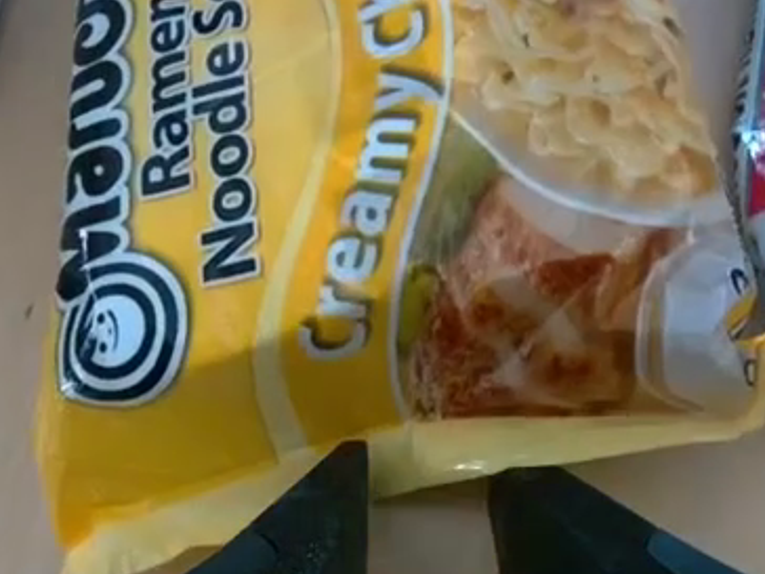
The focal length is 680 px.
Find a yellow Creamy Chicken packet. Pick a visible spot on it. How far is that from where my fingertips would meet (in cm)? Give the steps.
Where the fingertips would meet: at (426, 466), depth ≈ 11.0 cm
Yellow Creamy Chicken packet: at (402, 238), depth ≈ 9.4 cm
Forward = object depth - fingertip depth = 9.4 - 11.0 = -1.6 cm
Right of the fingertips ≈ -0.5 cm
Down from the fingertips ≈ -3.4 cm
Distance = √(forward² + right² + down²) = √((-1.6)² + (-0.5)² + (-3.4)²) = 3.8 cm
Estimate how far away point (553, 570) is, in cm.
7.7
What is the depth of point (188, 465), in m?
0.10
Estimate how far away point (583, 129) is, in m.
0.10
